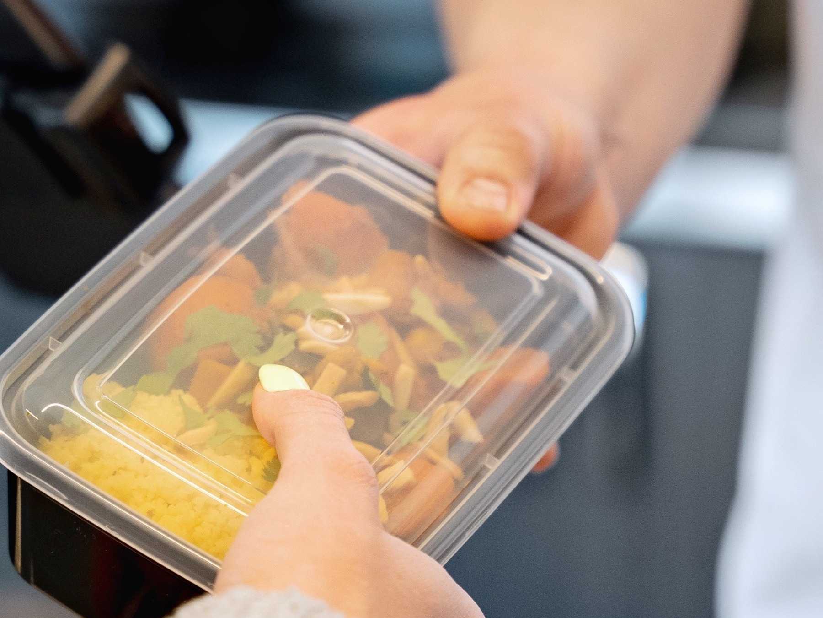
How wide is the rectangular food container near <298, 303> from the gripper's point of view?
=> around 16 cm
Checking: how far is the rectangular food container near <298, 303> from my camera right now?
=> around 51 cm
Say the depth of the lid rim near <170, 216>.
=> around 52 cm
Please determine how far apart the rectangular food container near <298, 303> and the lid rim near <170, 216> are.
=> around 6 cm
